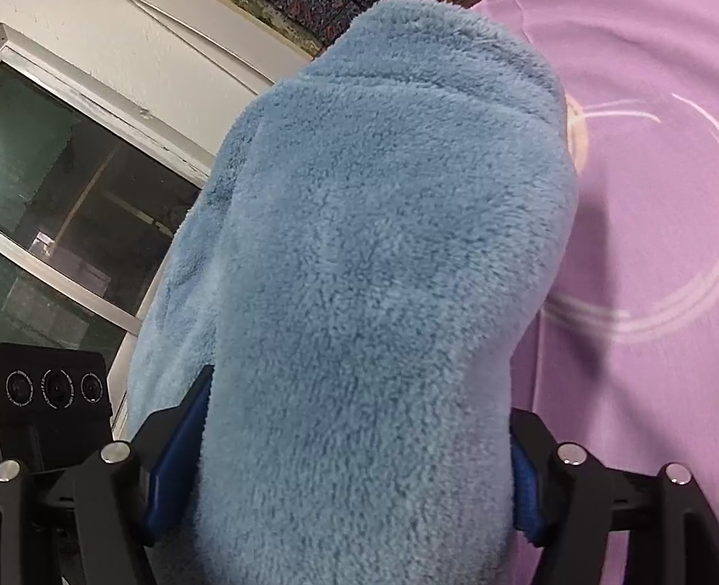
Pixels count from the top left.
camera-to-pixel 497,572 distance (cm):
7.0
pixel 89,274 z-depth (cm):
106.6
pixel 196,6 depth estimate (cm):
110.6
